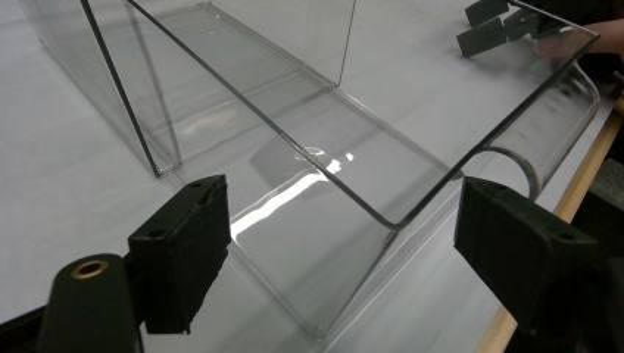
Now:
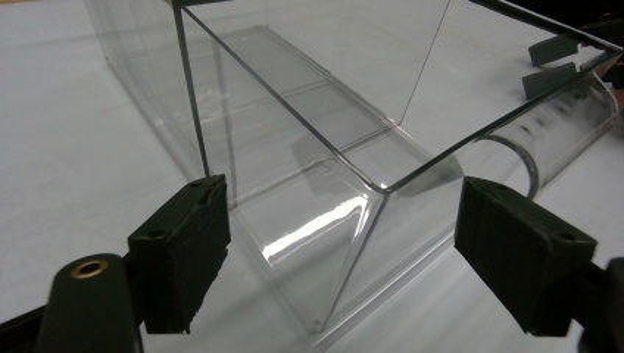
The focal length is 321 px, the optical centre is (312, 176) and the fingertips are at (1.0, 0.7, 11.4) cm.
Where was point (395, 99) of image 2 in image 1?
[334, 63]
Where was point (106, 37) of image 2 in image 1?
[38, 20]
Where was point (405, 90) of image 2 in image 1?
[339, 50]
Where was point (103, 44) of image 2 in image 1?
[36, 28]
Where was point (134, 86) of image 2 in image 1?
[70, 63]
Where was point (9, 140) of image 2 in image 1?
out of view
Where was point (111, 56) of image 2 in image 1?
[44, 39]
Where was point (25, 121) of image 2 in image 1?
out of view
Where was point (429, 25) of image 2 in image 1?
out of view
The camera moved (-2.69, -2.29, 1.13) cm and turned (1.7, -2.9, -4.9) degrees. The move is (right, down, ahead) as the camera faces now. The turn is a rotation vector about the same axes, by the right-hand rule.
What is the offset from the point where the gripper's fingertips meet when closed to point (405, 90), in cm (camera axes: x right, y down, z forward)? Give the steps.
Same point in image 1: (339, 50)
Lens distortion: small
Without the rotation = (339, 50) rotated by (-1.7, 2.9, 4.9) degrees = (365, 64)
Parallax in x = 365 - 405 = -40 px
Pixels from centre = 365 - 312 = 53 px
Depth = (focal length * move right - pixels from centre * move ahead) / parallax = (321 * (-2.69) - 53 * 1.13) / (-40) = (-863.49 - 59.89) / (-40) = -923.38 / (-40) = 23.1 cm
Right of the camera = (x - centre x) * depth / focal length = (405 - 312) * 23.1 / 321 = 6.7 cm
Down from the camera = (y - centre y) * depth / focal length = (90 - 176) * 23.1 / 321 = -6.2 cm
Offset = (right, down, depth) - fingertips = (6.7, -6.2, 23.1) - (1.0, 0.7, 11.4) = (5.7, -6.9, 11.7) cm
Between the fingers? no
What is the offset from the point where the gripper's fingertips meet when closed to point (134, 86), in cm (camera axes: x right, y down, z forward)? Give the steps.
Same point in image 1: (70, 63)
Lens distortion: small
Without the rotation = (70, 63) rotated by (-1.7, 2.9, 4.9) degrees = (106, 59)
Parallax in x = 106 - 134 = -28 px
Pixels from centre = 106 - 312 = -206 px
Depth = (focal length * move right - pixels from centre * move ahead) / parallax = (321 * (-2.69) - (-206) * 1.13) / (-28) = (-863.49 - (-232.78)) / (-28) = -630.71 / (-28) = 22.5 cm
Right of the camera: about -12.6 cm
Down from the camera: about -6.4 cm
Offset = (right, down, depth) - fingertips = (-12.6, -6.4, 22.5) - (1.0, 0.7, 11.4) = (-13.6, -7.1, 11.1) cm
Between the fingers? no
